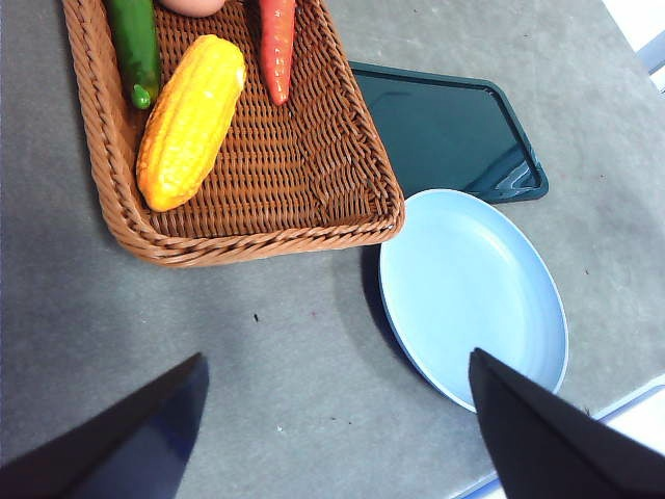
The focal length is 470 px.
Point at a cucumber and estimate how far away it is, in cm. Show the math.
Pixel: (136, 47)
Endpoints: (116, 55), (157, 51)
Apparent size = √((157 − 116)² + (55 − 51)²) = 41 px
Real size ≈ 2.7 cm
Distance from the camera = focal length × real size / apparent size = 470 × 2.7 / 41 = 31.0 cm
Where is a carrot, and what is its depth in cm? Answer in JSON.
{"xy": [277, 43], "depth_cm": 37.6}
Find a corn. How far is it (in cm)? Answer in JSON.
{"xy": [189, 122], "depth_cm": 29.0}
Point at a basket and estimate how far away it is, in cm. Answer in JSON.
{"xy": [343, 156], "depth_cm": 36.2}
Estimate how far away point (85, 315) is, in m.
0.269
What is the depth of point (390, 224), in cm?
32.6
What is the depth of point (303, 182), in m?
0.372
